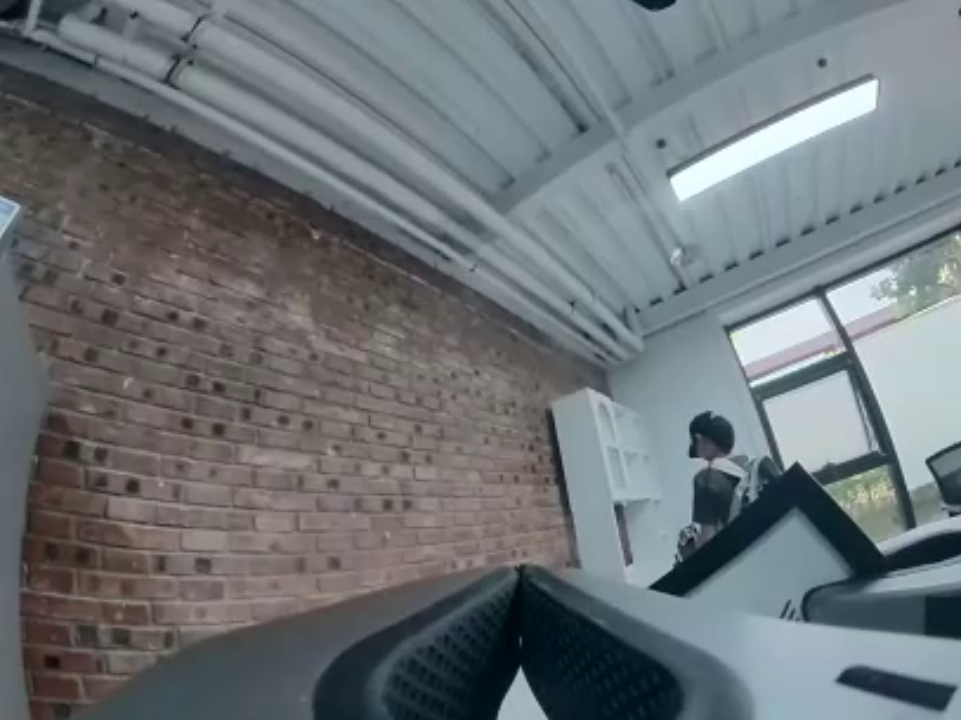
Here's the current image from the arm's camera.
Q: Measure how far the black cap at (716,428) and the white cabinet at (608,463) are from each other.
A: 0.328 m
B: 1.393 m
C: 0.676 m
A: C
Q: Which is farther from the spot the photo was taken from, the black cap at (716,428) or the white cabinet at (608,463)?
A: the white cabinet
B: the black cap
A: A
